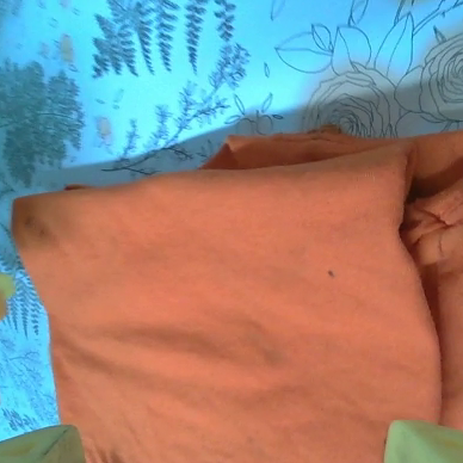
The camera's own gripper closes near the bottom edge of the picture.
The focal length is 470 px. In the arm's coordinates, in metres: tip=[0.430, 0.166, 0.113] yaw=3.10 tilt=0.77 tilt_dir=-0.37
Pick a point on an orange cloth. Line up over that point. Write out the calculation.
Orange cloth: at (255, 308)
Going straight down, the gripper lands at: (401, 334)
Offset right in the image: about -0.063 m
Offset up in the image: about -0.004 m
Image right, in the arm's axes = (cos(yaw), sin(yaw)) = (cos(3.10), sin(3.10)) = (-0.999, 0.042)
Image up, in the arm's axes = (-sin(yaw), cos(yaw)) = (-0.042, -0.999)
Move = offset right * image right + offset up * image up = -0.063 * (-0.999, 0.042) + (-0.004) * (-0.042, -0.999) = (0.063, 0.001) m
Target = tip + move = (0.430, 0.166) + (0.063, 0.001) = (0.493, 0.167) m
Length of the move = sqrt(0.063^2 + 0.001^2) = 0.063 m
Lined up to begin with (within 0.02 m)? 0.063 >= 0.02, so no
